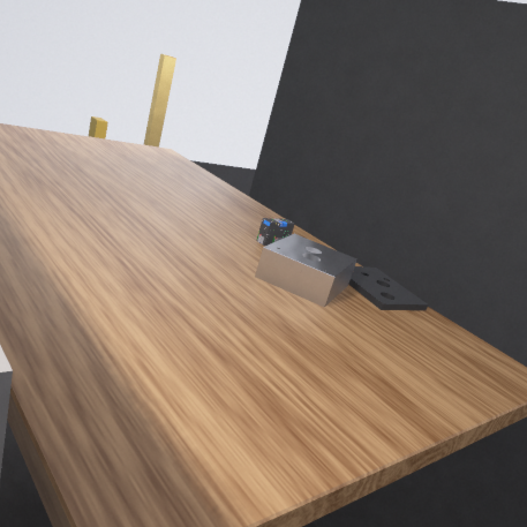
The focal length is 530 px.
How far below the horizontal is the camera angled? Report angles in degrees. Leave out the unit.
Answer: 20
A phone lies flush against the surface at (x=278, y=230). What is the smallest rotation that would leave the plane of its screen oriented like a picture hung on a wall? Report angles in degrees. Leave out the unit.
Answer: 0
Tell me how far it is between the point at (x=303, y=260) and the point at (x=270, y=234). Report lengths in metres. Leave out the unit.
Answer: 0.176
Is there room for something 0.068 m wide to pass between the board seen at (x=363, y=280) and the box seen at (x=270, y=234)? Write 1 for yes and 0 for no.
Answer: 1
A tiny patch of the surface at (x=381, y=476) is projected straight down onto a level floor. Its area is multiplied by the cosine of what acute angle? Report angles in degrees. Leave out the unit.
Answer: 89
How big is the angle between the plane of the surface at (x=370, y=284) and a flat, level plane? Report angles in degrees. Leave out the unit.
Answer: 0
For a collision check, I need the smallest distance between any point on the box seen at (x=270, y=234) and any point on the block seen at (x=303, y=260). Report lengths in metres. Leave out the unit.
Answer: 0.058
